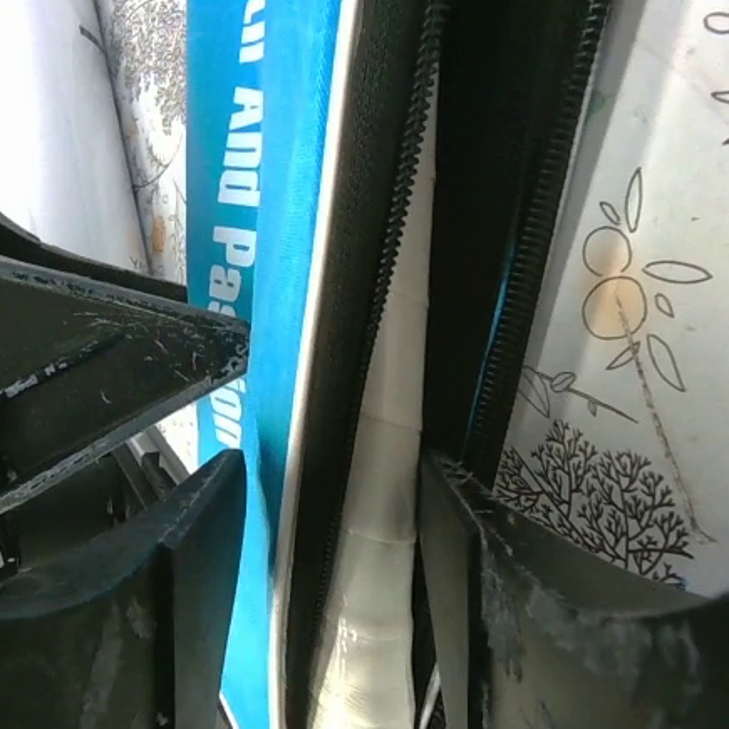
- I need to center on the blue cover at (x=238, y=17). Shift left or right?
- left
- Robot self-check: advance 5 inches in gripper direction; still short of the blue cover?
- no
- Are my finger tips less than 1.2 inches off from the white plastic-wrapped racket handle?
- no
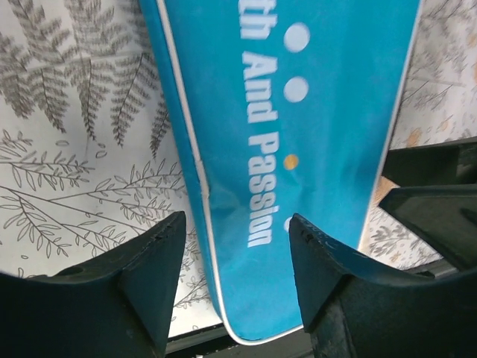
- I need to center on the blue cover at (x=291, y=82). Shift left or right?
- right
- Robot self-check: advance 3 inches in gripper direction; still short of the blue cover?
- no
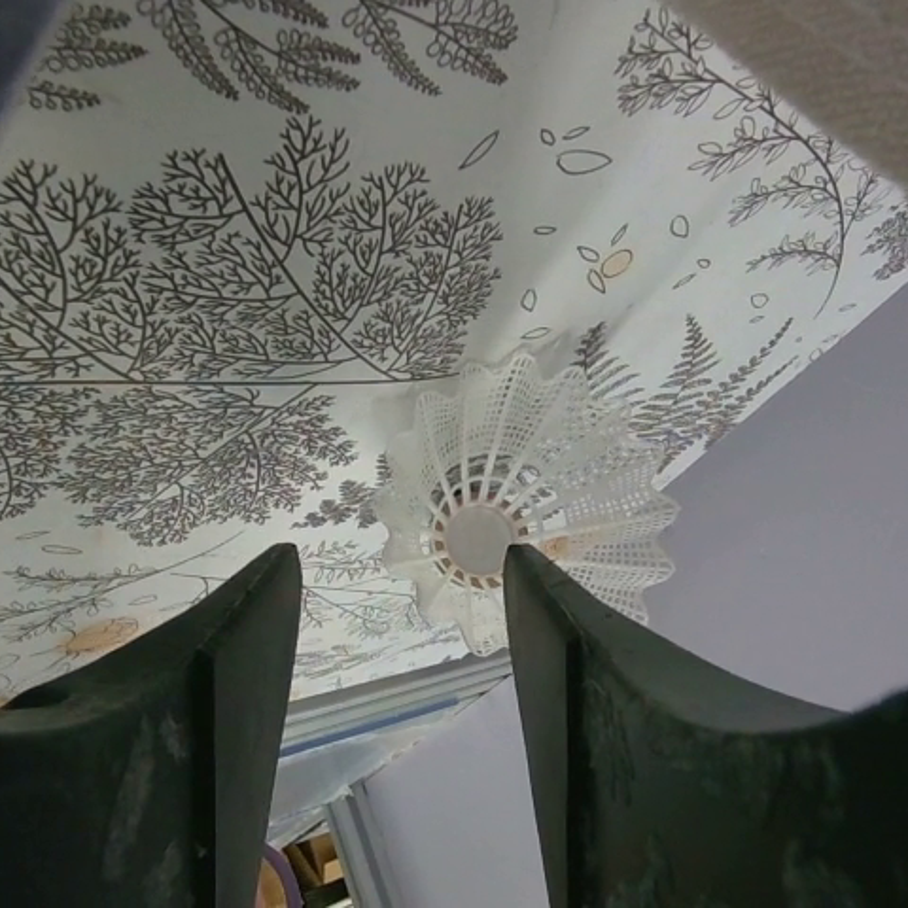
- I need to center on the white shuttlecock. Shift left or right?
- right
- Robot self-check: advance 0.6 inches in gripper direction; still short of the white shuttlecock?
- yes
